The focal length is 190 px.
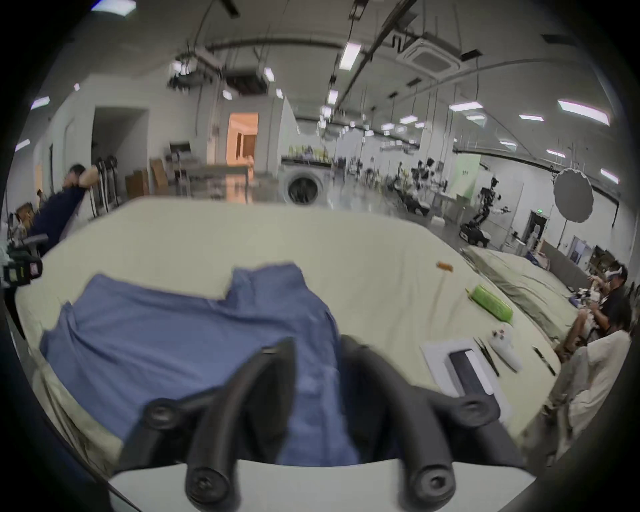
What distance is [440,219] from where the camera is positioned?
12.410 feet

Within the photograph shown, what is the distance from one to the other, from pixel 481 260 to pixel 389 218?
3.043ft

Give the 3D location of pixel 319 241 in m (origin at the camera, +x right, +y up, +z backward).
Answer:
(-0.001, 0.053, -0.653)

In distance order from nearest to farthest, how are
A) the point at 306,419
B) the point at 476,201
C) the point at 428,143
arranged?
the point at 306,419, the point at 476,201, the point at 428,143

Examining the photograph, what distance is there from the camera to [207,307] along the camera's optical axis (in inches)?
12.57

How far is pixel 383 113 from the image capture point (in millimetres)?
6274

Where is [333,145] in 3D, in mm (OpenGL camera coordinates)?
(547, 4587, -6922)

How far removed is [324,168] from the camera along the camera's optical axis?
6.410 ft

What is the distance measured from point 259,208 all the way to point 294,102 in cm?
816.1

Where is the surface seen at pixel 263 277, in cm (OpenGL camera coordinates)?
(-12.7, -4.7, -41.1)

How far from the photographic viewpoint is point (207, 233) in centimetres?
59.6

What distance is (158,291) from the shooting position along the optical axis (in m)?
0.32

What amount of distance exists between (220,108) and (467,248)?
7.83 metres

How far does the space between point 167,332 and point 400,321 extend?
1.516ft

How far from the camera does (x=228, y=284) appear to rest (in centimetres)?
39.9

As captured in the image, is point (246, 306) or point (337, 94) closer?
point (246, 306)

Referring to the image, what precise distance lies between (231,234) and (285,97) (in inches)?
280.69

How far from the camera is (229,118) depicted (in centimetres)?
507.1

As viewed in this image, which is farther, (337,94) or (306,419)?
(337,94)

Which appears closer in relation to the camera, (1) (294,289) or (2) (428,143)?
(1) (294,289)

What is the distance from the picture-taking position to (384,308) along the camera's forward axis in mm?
402

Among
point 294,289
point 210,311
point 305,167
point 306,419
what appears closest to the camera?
point 306,419

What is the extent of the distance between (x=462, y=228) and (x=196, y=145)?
26.287 feet
